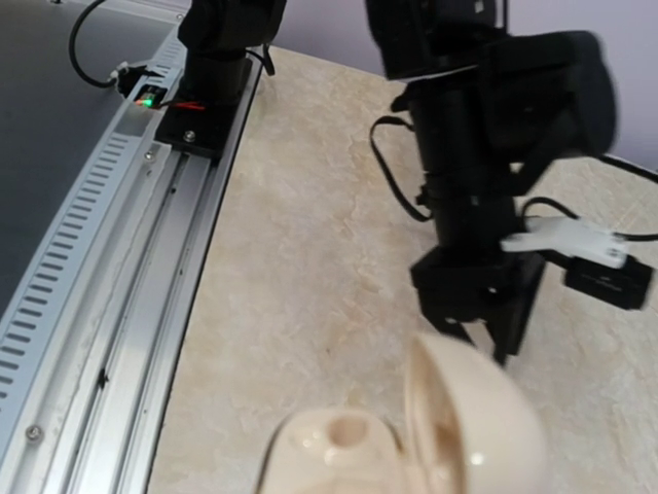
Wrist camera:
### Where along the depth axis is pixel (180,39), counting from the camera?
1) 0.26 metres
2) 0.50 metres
2

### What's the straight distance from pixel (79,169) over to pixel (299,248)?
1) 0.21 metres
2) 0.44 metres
1

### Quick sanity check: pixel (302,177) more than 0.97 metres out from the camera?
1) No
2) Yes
1

